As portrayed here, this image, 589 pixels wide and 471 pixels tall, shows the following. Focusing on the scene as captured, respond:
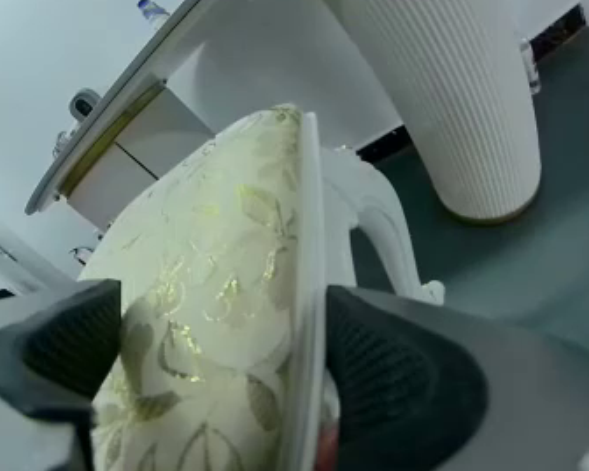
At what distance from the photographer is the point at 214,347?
8.0cm

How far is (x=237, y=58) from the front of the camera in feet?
1.492

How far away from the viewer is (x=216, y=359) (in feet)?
0.260

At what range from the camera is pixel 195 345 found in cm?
8.1

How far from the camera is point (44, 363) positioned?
0.043 meters

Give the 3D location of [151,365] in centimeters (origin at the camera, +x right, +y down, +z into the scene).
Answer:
(-4.4, 4.6, 8.0)

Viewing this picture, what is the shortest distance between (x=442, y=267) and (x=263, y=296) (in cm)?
54.4

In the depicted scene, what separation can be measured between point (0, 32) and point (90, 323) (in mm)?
1113

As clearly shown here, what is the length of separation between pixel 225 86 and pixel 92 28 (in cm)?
39.8

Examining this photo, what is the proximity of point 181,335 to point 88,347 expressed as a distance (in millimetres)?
29

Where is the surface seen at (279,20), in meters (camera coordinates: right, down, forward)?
(-0.006, -0.389, 0.386)

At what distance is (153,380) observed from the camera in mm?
79

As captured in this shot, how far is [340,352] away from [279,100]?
1.822 ft

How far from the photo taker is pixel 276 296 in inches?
3.42

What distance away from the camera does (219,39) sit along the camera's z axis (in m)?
0.419

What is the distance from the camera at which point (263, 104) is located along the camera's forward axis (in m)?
0.541

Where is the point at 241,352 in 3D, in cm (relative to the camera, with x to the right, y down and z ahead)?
(-1.5, 3.6, 8.0)

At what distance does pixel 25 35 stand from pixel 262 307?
3.326ft
